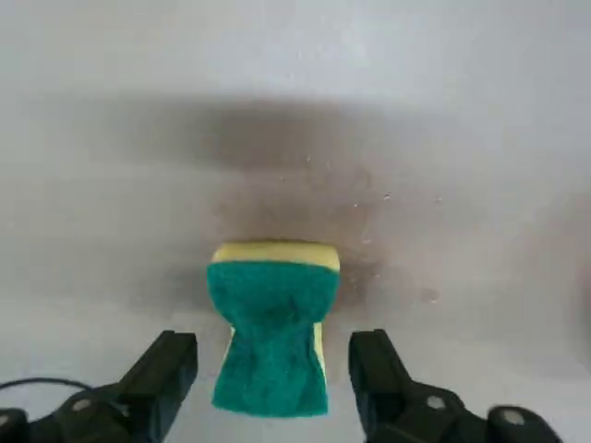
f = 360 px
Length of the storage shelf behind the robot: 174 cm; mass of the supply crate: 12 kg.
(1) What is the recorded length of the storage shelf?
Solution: The recorded length of the storage shelf is 174 cm.
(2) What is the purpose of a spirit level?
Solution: A spirit level is used to check whether a surface is horizontal or vertical.
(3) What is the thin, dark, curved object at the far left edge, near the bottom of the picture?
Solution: A black cable or wire
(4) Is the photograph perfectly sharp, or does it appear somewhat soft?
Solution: The photograph appears somewhat soft.
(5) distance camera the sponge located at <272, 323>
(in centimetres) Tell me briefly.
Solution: That's 18.8 centimeters.
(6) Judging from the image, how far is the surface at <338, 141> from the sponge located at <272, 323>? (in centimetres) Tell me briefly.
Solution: Somewhere around 10.2 centimeters.
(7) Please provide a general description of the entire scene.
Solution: A green and yellow sponge rests on a pale, smooth surface between the two black jaws of a gripper. A brownish smear and several small droplets are visible on the surface near the sponge. A thin dark cable can be seen at the left edge.
